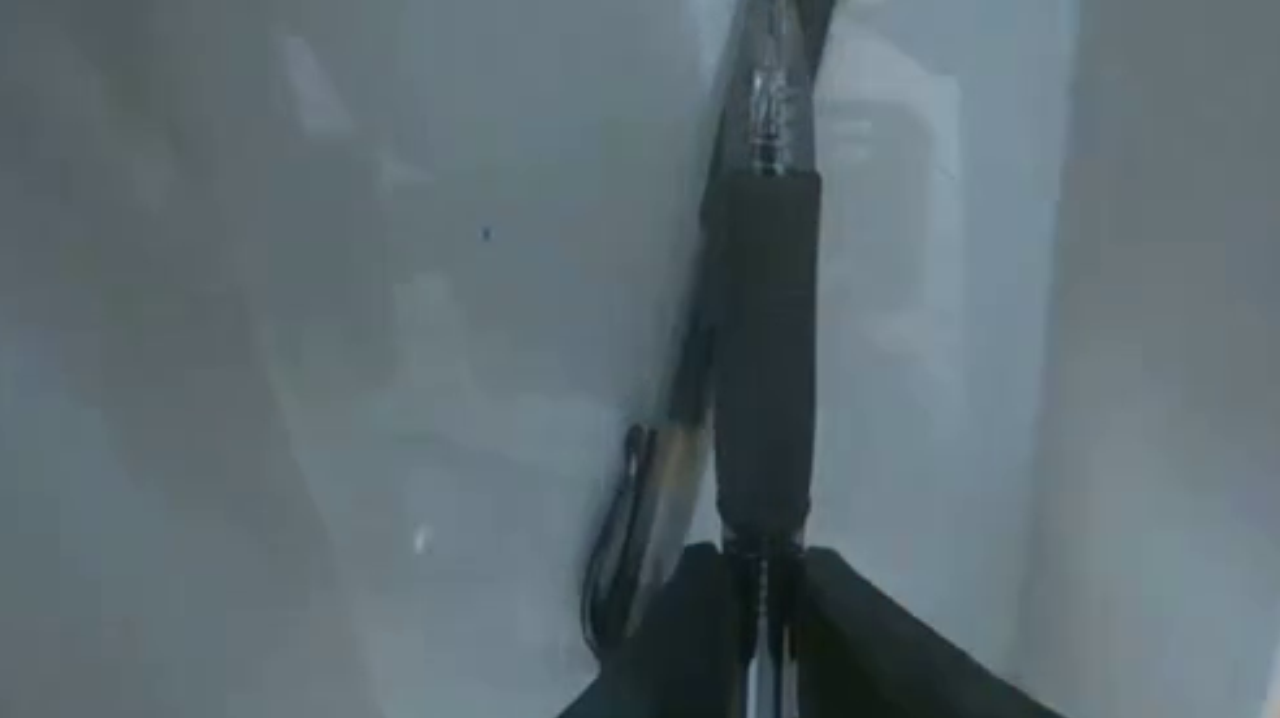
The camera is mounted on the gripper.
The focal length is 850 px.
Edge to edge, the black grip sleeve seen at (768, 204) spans 1.1 centimetres.
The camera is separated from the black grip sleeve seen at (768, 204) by 8.5 centimetres.
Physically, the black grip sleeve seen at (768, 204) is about 3.8 centimetres in length.
